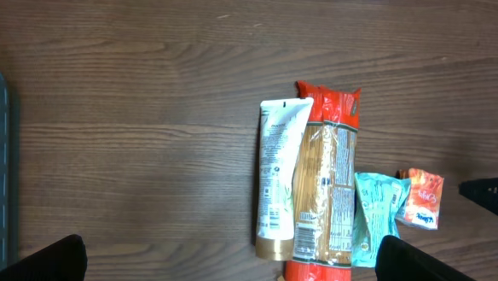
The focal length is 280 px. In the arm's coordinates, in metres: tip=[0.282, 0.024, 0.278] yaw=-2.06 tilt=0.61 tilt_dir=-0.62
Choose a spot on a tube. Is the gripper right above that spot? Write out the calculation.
Tube: pixel (285, 113)
Going straight down, the gripper lands at: (206, 209)
Offset right in the image ≈ 0.102 m
Offset up in the image ≈ 0.128 m
Image right, in the arm's axes = (cos(yaw), sin(yaw)) = (cos(-2.06), sin(-2.06)) = (-0.470, -0.883)
Image up, in the arm's axes = (-sin(yaw), cos(yaw)) = (0.883, -0.470)
Move = offset right * image right + offset up * image up = 0.102 * (-0.470, -0.883) + 0.128 * (0.883, -0.470) = (0.065, -0.150) m
Goal = tip + move = (0.282, 0.024) + (0.065, -0.150) = (0.347, -0.126) m
Length of the move = sqrt(0.065^2 + (-0.150)^2) = 0.163 m
Lined up (within 0.02 m)? 0.163 >= 0.02, so no
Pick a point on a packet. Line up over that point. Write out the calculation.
Packet: pixel (419, 212)
Going straight down, the gripper lands at: (206, 209)
Offset right in the image ≈ 0.287 m
Offset up in the image ≈ -0.001 m
Image right, in the arm's axes = (cos(yaw), sin(yaw)) = (cos(-2.06), sin(-2.06)) = (-0.470, -0.883)
Image up, in the arm's axes = (-sin(yaw), cos(yaw)) = (0.883, -0.470)
Move = offset right * image right + offset up * image up = 0.287 * (-0.470, -0.883) + (-0.001) * (0.883, -0.470) = (-0.136, -0.253) m
Goal = tip + move = (0.282, 0.024) + (-0.136, -0.253) = (0.146, -0.229) m
Length of the move = sqrt((-0.136)^2 + (-0.253)^2) = 0.287 m
Already lined up (within 0.02 m)? 0.287 >= 0.02, so no
